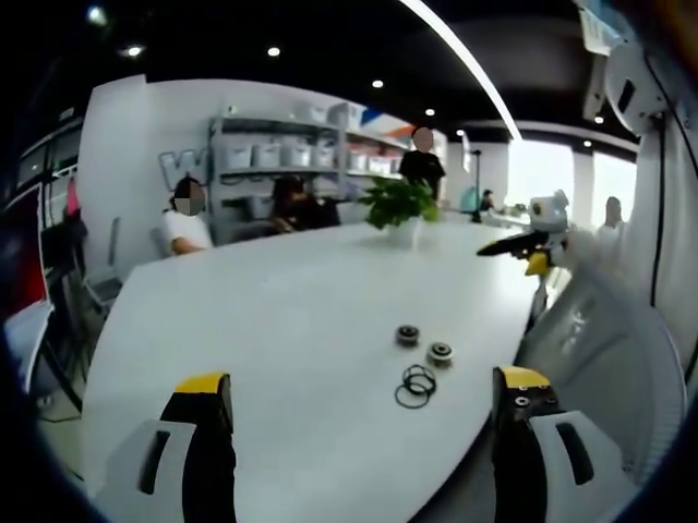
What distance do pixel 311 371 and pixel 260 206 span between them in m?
2.28

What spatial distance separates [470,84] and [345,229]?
139.96 inches

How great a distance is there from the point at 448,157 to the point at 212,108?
501.8 cm

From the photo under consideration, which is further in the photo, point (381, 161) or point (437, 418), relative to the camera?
point (381, 161)

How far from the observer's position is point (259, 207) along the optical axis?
2214 millimetres

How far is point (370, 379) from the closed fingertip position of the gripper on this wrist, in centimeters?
19.0

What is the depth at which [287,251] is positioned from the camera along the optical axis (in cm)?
90.1

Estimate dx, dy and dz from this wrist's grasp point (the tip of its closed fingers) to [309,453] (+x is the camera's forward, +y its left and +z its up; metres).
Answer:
(0.057, 0.051, -0.128)

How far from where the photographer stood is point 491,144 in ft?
13.50

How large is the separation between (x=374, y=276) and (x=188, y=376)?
516mm

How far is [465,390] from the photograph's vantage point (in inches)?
9.75

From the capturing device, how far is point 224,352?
1.024 ft

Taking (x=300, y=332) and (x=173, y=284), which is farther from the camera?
(x=173, y=284)

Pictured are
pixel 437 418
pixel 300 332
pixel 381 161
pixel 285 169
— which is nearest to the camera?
pixel 437 418

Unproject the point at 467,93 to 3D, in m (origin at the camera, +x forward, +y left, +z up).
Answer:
(2.882, -1.962, 3.078)

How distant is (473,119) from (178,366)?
5.13m

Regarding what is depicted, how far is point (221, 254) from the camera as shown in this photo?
2.851 ft

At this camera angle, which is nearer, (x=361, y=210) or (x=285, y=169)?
(x=361, y=210)

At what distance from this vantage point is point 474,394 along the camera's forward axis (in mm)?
237

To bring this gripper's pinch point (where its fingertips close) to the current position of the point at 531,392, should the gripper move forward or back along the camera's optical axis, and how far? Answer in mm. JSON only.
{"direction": "back", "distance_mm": 48}

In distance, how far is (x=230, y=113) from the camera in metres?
1.55

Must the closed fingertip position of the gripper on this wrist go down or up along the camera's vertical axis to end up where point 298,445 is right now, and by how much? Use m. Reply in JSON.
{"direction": "down", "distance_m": 0.125}

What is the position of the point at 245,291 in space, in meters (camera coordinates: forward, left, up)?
(0.532, 0.276, -0.061)

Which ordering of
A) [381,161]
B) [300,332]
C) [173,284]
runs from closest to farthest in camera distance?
[300,332], [173,284], [381,161]

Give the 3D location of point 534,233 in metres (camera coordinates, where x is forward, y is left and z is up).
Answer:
(0.321, -0.319, 0.060)

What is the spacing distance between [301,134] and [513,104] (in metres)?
3.84

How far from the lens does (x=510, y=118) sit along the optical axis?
2.68 meters
